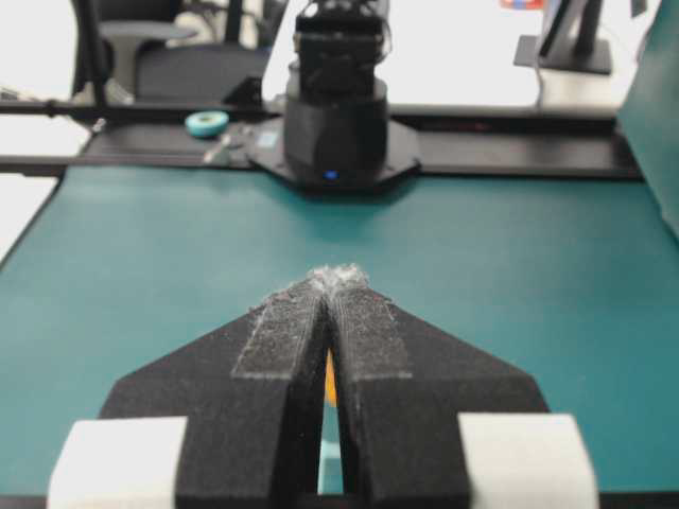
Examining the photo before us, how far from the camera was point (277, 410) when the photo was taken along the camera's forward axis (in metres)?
0.085

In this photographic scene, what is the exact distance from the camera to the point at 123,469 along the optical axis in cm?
7.8

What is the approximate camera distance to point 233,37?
1.934 metres

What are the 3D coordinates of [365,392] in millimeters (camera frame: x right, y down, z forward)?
(4, 17, 90)

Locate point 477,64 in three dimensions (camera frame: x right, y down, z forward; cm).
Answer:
(24.0, -33.8, 116.2)

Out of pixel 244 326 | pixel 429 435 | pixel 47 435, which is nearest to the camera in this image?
pixel 429 435

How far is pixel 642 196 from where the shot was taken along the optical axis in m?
0.761

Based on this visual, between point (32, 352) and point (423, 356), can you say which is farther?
point (32, 352)

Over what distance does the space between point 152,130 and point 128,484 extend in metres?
0.826

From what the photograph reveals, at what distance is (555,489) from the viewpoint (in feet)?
0.254

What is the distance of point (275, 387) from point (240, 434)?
1.1cm

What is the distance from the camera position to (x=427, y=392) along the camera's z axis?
8.6 centimetres

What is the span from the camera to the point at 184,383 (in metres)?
0.089

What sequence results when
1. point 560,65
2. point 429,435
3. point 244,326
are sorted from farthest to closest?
point 560,65 → point 244,326 → point 429,435

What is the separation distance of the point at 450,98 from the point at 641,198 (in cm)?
35.4

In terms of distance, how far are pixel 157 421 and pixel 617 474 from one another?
420mm

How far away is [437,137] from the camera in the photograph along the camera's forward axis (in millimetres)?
842

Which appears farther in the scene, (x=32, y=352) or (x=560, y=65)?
(x=560, y=65)

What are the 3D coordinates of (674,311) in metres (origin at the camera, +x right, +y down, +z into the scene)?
(0.284, 0.039, 0.577)

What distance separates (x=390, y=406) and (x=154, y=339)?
0.469 metres

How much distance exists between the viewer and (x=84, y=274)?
0.600 m

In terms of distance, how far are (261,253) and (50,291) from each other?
0.183 metres
